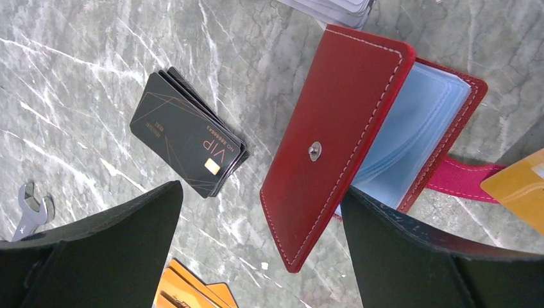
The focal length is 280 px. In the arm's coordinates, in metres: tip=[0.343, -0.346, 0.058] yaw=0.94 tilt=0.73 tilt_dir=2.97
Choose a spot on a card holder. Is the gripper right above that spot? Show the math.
Card holder: at (369, 78)
Going straight down, the gripper lands at: (271, 178)
Offset right in the picture: about 0.051 m
Offset up in the picture: about 0.057 m
Picture right, in the arm's axes = (cos(yaw), sin(yaw)) = (cos(0.94), sin(0.94)) = (0.590, 0.808)
Picture up, in the arm's axes = (-sin(yaw), cos(yaw)) = (-0.808, 0.590)
Move = offset right * picture right + offset up * picture up = 0.051 * (0.590, 0.808) + 0.057 * (-0.808, 0.590) = (-0.016, 0.075) m
New position = tip + move = (0.343, -0.346) + (-0.016, 0.075) = (0.327, -0.271) m
Length of the move = sqrt((-0.016)^2 + 0.075^2) = 0.077 m
Lined up (within 0.02 m)? 0.077 >= 0.02, so no
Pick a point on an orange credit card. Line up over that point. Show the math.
Orange credit card: at (514, 185)
Going straight down, the gripper lands at: (271, 178)
Offset right in the picture: about 0.122 m
Offset up in the picture: about 0.008 m (measured in the arm's xy plane; from this camera angle, the point appears below the landing spot)
Picture right, in the arm's axes = (cos(yaw), sin(yaw)) = (cos(0.94), sin(0.94)) = (0.590, 0.808)
Picture up, in the arm's axes = (-sin(yaw), cos(yaw)) = (-0.808, 0.590)
Move = offset right * picture right + offset up * picture up = 0.122 * (0.590, 0.808) + 0.008 * (-0.808, 0.590) = (0.066, 0.103) m
New position = tip + move = (0.343, -0.346) + (0.066, 0.103) = (0.409, -0.243) m
Length of the move = sqrt(0.066^2 + 0.103^2) = 0.122 m
Lined up before moving (within 0.02 m)? 0.122 >= 0.02, so no
